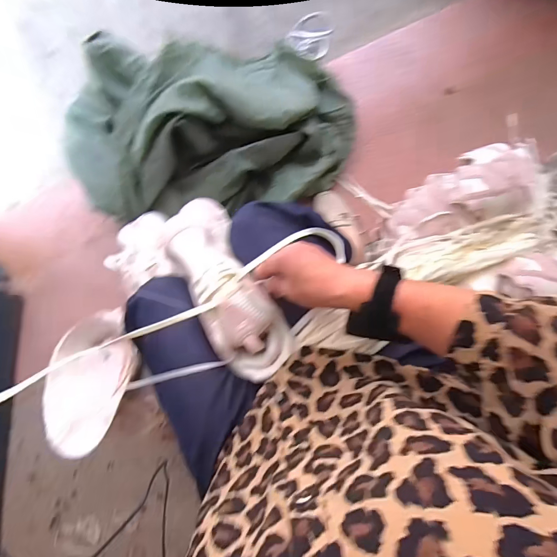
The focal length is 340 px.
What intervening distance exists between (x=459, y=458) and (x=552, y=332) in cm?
11.4

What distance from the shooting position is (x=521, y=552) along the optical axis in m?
0.14

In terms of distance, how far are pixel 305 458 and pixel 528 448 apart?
0.17 metres

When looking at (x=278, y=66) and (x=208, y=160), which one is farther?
(x=278, y=66)

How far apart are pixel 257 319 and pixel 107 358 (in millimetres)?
393

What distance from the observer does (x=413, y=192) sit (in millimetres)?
784

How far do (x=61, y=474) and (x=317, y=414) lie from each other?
0.89 metres

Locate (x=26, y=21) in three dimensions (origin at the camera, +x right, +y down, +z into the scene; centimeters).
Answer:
(-87.8, -89.7, 117.2)

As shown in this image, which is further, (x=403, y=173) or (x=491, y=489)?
(x=403, y=173)

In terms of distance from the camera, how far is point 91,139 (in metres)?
0.81

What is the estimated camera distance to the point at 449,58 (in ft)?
3.12

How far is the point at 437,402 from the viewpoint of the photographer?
34.0 centimetres

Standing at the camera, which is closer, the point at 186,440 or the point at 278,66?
the point at 186,440

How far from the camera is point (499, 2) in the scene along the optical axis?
2.926ft

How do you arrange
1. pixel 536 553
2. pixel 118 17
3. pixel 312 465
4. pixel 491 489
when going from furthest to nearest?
pixel 118 17 → pixel 312 465 → pixel 491 489 → pixel 536 553

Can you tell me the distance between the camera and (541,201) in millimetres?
872

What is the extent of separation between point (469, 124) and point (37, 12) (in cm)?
150.2

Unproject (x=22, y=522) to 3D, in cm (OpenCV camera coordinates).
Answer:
(-64.7, 61.8, 85.1)

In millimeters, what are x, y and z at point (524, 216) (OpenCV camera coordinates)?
(505, -128, 691)

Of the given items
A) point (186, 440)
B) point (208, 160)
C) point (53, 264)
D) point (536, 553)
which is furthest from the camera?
point (53, 264)

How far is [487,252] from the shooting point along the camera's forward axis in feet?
2.34

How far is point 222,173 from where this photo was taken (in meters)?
0.74

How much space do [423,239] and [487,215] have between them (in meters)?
0.14
